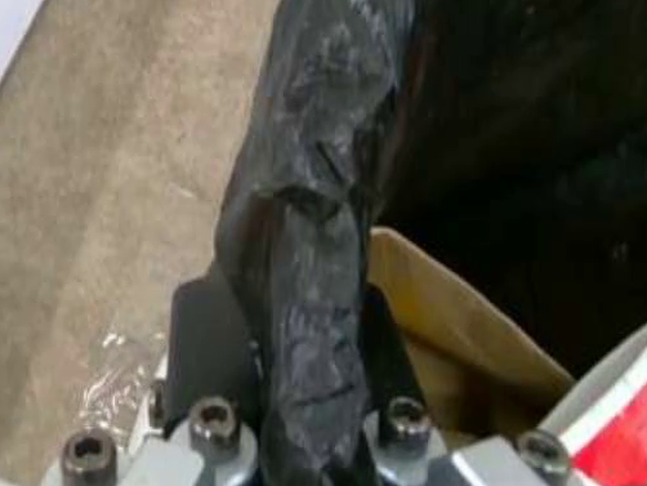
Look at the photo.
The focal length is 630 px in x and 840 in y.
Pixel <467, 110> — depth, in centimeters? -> 20.0
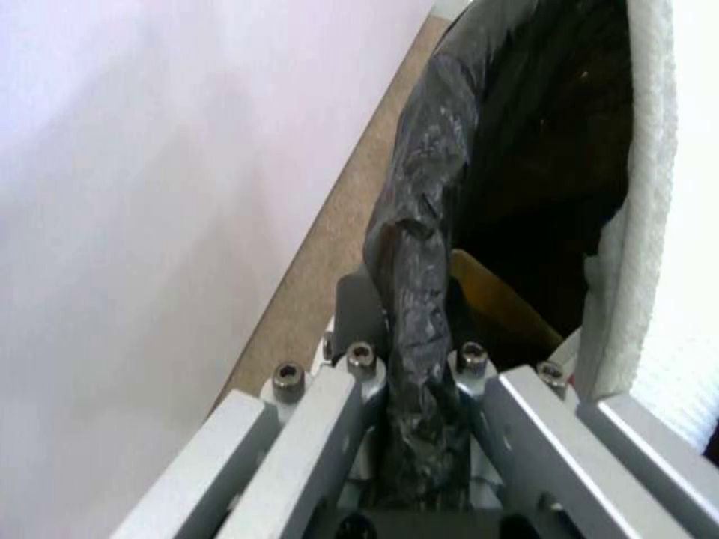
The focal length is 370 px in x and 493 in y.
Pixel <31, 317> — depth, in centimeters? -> 25.6
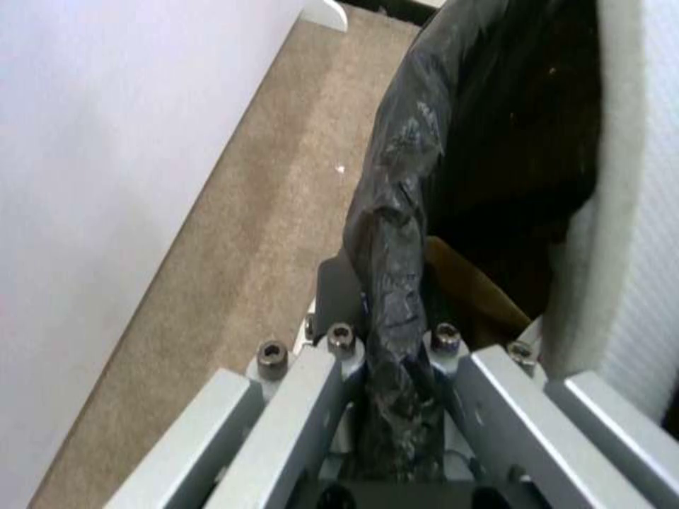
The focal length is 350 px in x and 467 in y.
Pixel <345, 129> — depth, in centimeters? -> 81.5
